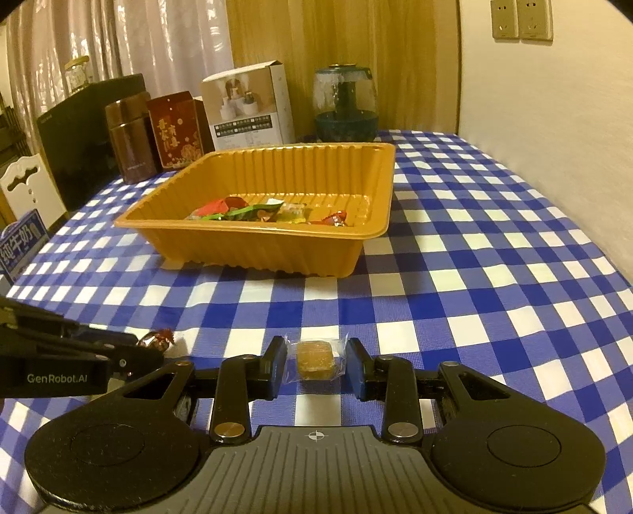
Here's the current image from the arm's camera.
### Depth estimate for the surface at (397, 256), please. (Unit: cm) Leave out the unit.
27.3

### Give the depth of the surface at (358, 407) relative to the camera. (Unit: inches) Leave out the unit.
6.5

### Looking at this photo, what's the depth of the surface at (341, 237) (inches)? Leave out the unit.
7.7

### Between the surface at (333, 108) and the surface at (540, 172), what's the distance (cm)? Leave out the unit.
38.1

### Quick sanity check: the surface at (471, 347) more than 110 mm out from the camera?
yes

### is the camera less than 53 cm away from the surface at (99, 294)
yes

